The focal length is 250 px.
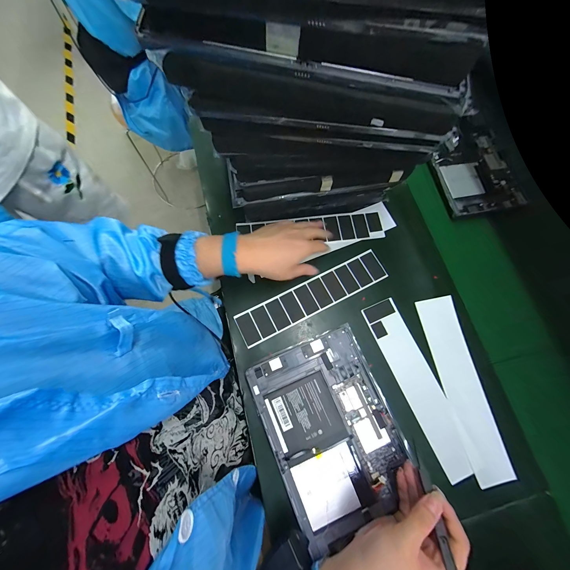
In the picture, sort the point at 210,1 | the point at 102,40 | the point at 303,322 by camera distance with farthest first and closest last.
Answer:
the point at 102,40
the point at 303,322
the point at 210,1

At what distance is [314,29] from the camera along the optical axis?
174 mm

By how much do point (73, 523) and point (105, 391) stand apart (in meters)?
0.07

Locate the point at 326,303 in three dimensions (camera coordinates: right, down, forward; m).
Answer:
(0.070, 0.031, 0.424)

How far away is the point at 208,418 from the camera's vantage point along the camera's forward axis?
0.30m

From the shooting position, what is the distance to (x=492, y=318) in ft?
1.60

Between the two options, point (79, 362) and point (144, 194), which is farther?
point (144, 194)

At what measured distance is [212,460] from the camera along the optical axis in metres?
0.31

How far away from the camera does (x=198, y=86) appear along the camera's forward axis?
212 millimetres

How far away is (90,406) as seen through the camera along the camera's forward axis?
176mm

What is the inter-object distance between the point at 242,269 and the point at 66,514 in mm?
247

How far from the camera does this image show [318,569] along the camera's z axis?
0.29 meters

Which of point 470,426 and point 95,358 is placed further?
point 470,426

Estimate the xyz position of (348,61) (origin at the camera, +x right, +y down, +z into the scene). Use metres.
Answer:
(0.049, -0.172, 0.194)

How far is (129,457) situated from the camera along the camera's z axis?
0.617ft

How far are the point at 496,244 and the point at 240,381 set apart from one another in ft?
1.90

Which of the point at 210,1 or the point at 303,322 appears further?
the point at 303,322

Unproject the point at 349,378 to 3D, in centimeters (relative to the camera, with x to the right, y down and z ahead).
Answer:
(9.4, 13.6, 36.7)

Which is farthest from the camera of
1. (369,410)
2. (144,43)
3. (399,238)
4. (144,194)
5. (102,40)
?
(144,194)

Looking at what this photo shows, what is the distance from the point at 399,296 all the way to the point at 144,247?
390 mm

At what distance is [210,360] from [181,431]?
0.11 metres

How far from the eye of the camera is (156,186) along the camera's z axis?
134.2 centimetres

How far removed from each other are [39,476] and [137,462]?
0.227 ft
